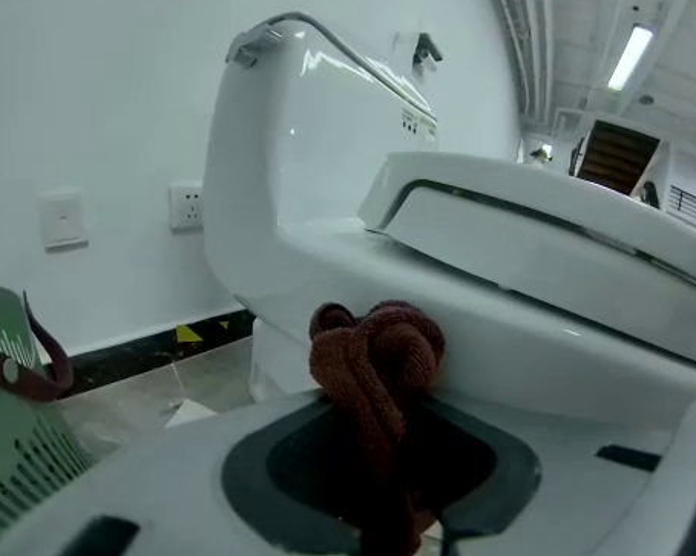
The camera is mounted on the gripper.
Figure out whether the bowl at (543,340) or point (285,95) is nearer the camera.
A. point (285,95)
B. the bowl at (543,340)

B.

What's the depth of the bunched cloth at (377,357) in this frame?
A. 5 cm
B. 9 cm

B.

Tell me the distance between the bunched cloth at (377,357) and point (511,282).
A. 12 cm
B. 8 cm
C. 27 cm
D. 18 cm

B.

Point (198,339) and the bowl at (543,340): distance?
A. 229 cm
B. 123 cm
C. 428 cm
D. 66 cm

D.

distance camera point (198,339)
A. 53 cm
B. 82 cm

A.

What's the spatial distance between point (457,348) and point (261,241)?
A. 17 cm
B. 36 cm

A.

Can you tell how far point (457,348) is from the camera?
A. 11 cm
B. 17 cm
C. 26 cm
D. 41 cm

A.

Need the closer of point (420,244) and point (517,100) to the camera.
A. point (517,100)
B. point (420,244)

B.

